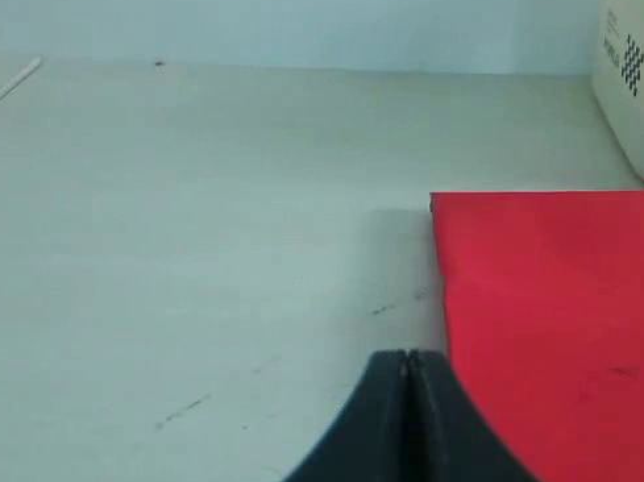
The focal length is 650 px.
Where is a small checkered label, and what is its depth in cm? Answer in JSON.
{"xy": [635, 57], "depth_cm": 50.5}
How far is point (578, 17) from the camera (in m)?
0.64
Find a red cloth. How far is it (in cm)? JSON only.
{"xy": [623, 345], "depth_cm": 34.8}
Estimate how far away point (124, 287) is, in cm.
39.2
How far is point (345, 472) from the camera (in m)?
0.08
